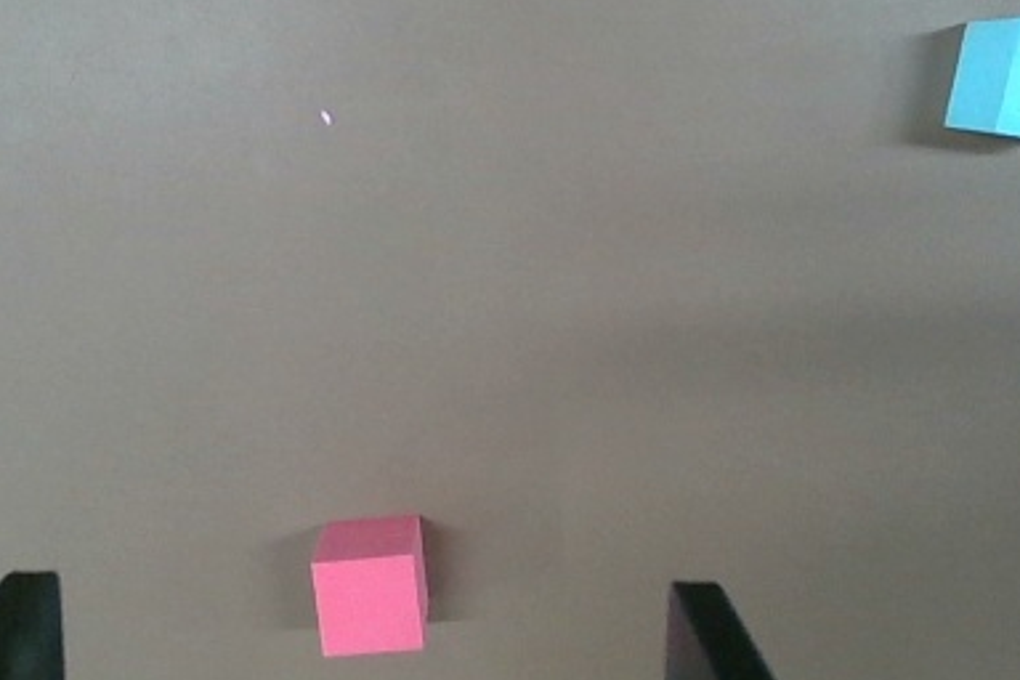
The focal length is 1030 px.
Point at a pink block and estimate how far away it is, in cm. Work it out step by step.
Position in the image: (365, 567)
Opposite edges: (364, 519), (375, 651)
Span in pixels = √((375 - 364)² + (651 - 519)²) = 132 px
Actual span ≈ 7.7 cm
Distance from the camera = focal length · actual span / span in pixels = 1030 · 7.7 / 132 = 60.1 cm
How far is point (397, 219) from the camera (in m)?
0.62
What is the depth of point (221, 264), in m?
0.63
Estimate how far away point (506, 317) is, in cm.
63.1
